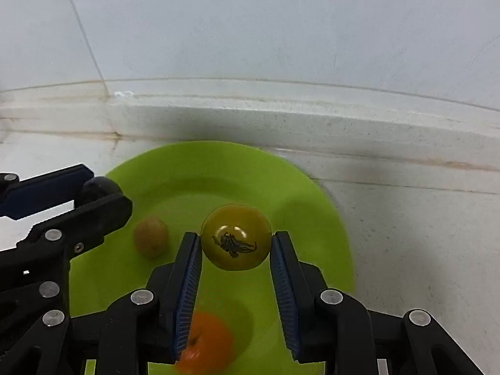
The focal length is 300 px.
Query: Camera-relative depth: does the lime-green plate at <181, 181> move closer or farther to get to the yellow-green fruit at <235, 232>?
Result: closer
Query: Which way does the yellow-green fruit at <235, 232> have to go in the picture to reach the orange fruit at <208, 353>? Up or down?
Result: down
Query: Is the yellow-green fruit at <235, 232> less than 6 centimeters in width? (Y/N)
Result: Y
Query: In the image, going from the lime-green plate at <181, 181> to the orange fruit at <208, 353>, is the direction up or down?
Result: down
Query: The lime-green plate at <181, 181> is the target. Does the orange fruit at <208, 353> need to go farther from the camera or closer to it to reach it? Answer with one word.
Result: farther
